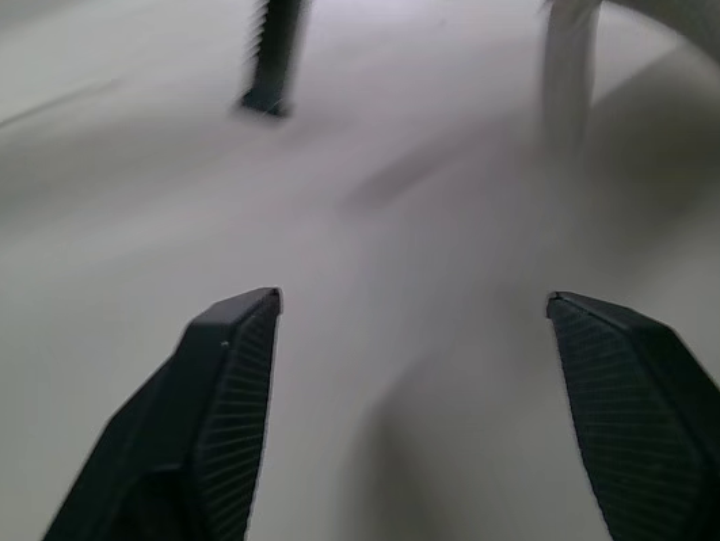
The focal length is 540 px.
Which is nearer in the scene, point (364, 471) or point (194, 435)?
point (194, 435)

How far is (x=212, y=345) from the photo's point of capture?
0.238 ft

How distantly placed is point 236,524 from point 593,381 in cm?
5.6

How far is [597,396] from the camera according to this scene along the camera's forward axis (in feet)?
0.265

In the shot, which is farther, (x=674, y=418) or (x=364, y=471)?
(x=364, y=471)

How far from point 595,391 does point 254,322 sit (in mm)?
53

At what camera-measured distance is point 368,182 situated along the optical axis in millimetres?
174

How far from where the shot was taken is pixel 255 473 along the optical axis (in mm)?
79

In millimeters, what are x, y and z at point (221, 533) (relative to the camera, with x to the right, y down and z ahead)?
(-17, 32, 65)

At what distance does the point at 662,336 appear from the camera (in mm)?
73

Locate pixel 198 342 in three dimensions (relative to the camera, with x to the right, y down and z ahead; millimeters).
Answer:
(-22, 10, 74)

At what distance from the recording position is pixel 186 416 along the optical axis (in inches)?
2.44

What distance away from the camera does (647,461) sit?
0.219 ft

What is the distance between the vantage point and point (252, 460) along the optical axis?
0.077 metres

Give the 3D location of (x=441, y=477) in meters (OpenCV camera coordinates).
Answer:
(0.016, 0.042, 0.107)

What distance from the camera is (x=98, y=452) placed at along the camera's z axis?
0.062 meters

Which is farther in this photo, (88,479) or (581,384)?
(581,384)

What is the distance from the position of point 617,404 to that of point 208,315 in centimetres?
6.2
